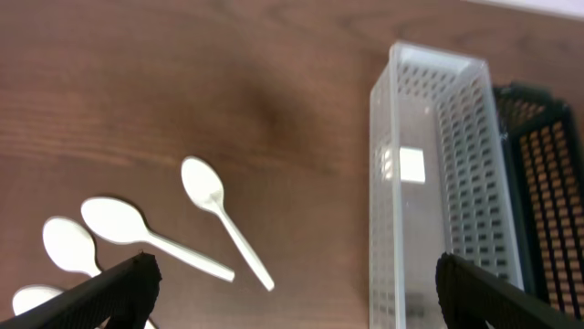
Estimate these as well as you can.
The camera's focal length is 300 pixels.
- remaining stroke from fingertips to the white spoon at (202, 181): 22.5 centimetres
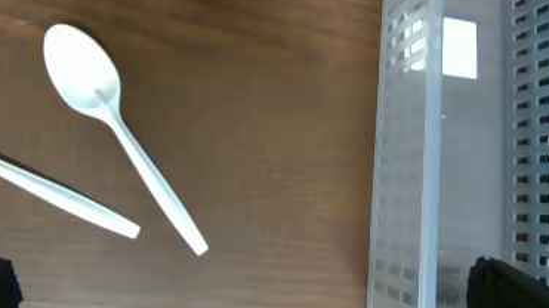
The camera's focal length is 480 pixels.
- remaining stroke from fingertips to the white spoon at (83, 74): 21.5 centimetres
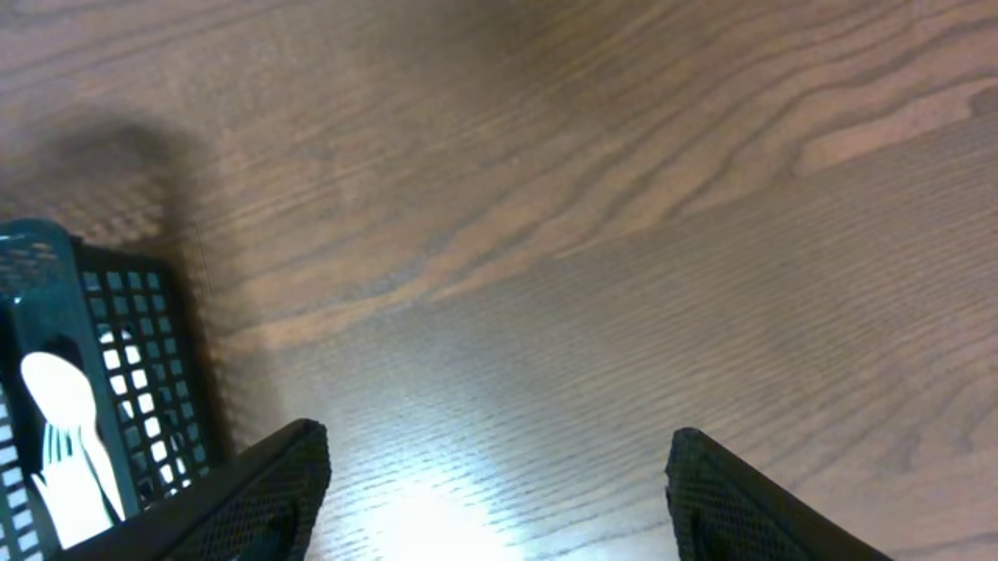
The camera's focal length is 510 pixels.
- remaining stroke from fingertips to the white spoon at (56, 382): 16.4 centimetres
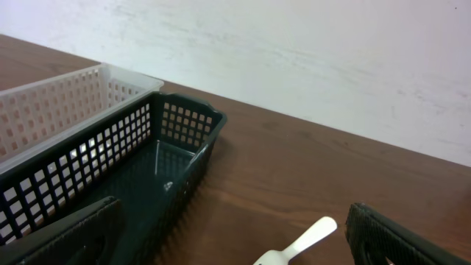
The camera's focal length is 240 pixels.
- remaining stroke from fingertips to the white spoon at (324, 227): 17.1 centimetres
